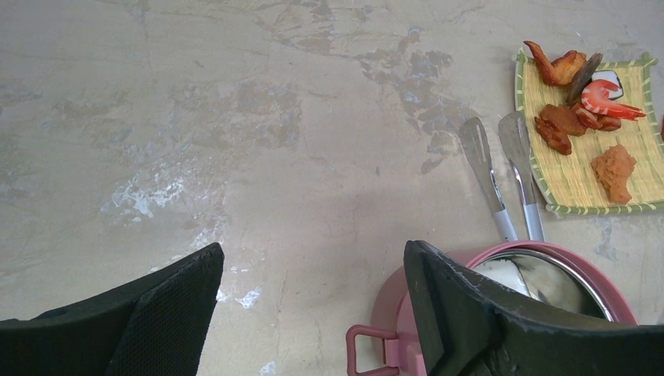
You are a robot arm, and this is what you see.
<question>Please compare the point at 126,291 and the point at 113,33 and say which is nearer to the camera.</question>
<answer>point at 126,291</answer>
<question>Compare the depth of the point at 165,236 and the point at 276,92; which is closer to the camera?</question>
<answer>point at 165,236</answer>
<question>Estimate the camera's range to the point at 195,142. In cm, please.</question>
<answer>36.0</answer>
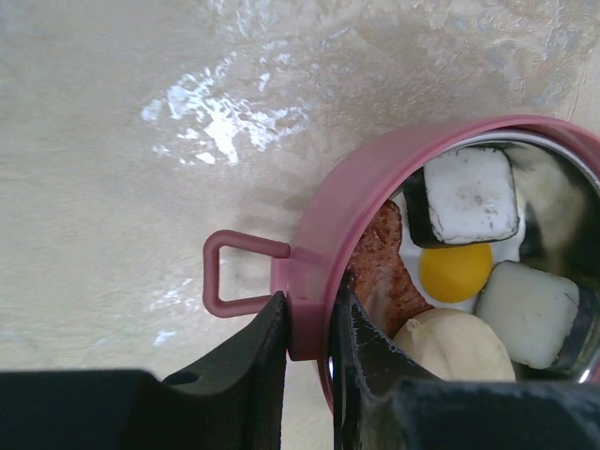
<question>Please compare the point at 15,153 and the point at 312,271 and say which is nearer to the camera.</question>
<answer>point at 312,271</answer>
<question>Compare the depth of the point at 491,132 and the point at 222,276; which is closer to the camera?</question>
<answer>point at 491,132</answer>
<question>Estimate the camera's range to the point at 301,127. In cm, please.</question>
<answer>19.9</answer>
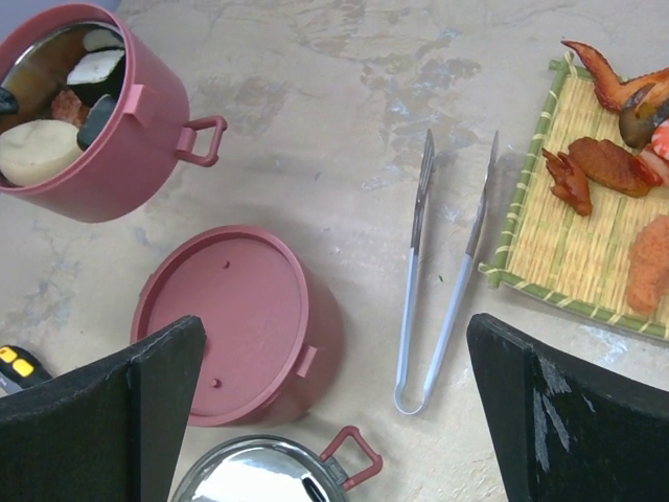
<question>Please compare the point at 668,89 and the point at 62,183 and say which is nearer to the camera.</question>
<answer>point at 62,183</answer>
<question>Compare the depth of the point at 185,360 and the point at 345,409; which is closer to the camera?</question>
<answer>point at 185,360</answer>
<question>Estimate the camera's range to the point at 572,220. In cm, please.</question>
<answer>35.5</answer>
